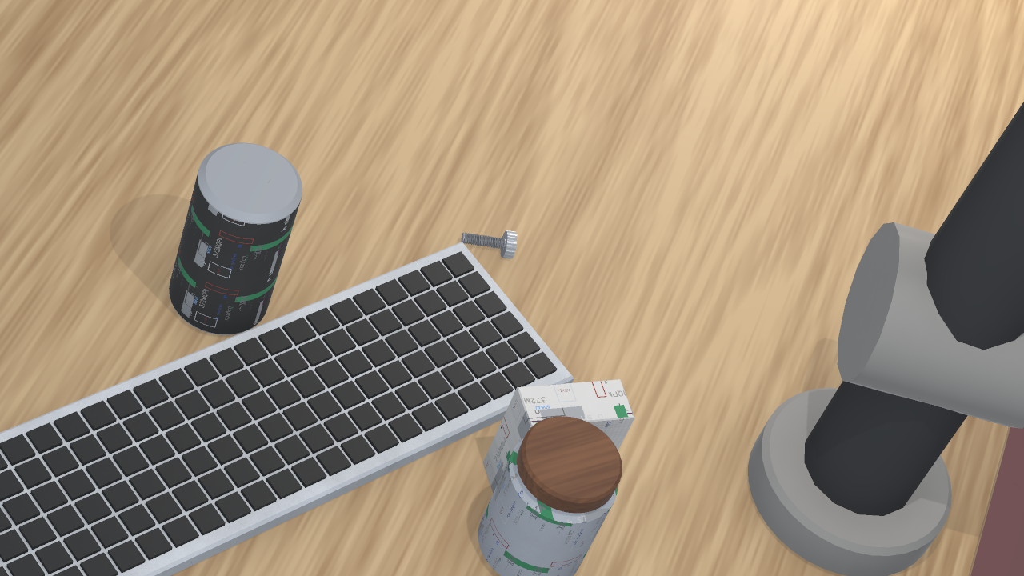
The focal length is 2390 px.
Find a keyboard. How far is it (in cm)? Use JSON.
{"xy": [266, 423], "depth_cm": 150.0}
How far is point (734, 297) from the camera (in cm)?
170.1
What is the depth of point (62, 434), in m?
1.456
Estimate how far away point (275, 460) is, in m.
1.485
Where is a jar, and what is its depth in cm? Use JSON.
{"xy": [550, 499], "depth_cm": 142.4}
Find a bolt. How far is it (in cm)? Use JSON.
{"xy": [495, 242], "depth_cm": 165.5}
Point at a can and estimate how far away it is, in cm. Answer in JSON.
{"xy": [234, 238], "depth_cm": 147.7}
